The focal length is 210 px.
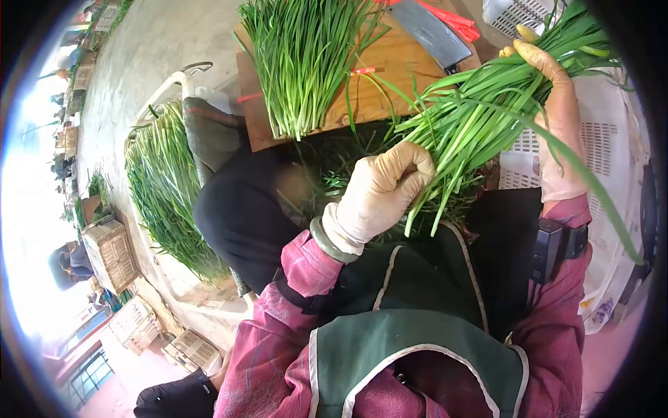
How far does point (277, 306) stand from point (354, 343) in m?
0.116

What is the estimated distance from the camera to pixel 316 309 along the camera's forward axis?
0.259 m

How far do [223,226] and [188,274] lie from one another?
629 millimetres

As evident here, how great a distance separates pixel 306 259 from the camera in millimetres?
242

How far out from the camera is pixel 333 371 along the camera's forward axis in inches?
5.76

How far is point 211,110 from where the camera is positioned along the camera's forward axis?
41.3cm

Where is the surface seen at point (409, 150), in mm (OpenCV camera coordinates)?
(74, -62, 190)

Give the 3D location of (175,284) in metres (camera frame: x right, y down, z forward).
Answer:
(-0.641, 0.285, 0.660)

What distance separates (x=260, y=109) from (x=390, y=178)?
0.425m

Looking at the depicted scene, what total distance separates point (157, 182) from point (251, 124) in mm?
324

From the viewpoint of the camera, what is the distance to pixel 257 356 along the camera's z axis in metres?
0.202

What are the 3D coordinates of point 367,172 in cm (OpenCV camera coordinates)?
(3.3, -4.0, 20.0)

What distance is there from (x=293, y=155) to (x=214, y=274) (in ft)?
1.744

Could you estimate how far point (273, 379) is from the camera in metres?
0.171

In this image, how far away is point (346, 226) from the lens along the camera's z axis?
0.735 ft

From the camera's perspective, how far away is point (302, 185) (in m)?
0.592

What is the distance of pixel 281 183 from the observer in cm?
57.1

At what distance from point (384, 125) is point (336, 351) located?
1.604ft
